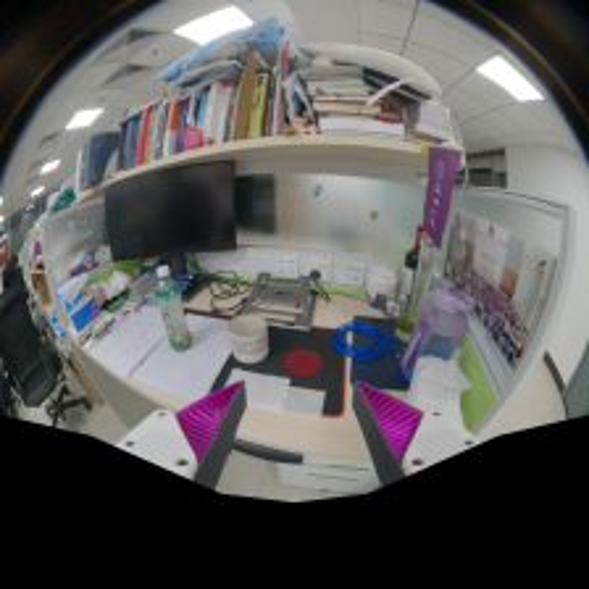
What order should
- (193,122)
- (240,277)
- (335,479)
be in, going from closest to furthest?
(193,122)
(335,479)
(240,277)

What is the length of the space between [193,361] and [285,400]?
0.794ft

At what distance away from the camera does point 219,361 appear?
49.9 centimetres

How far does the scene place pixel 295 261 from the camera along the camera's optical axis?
0.793 metres

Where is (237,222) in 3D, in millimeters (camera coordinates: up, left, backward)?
(268, 214, -816)

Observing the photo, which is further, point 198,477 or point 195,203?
point 195,203

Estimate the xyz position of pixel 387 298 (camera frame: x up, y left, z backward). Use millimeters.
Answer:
(-14, -284, -667)

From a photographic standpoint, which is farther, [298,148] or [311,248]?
[311,248]

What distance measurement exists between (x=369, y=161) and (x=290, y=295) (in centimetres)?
49.5

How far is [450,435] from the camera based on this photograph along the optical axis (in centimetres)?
6.6

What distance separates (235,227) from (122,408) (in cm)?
123.9

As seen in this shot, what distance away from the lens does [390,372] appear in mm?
474

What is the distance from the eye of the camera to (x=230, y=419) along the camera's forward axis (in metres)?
0.108

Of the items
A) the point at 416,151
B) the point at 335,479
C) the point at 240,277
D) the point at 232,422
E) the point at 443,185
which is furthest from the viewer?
the point at 240,277

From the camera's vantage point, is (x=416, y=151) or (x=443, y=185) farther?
(x=416, y=151)

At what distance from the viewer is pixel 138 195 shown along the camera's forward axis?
63.1 cm

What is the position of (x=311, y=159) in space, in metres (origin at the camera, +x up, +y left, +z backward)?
(0.428, -0.052, -0.643)

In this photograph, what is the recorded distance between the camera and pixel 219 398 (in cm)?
11.8

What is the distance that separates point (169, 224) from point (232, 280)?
1.082 ft

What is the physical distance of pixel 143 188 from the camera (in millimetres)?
621

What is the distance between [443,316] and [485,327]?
9.0cm

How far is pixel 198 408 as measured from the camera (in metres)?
0.104

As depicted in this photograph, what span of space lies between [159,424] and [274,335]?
0.526 meters
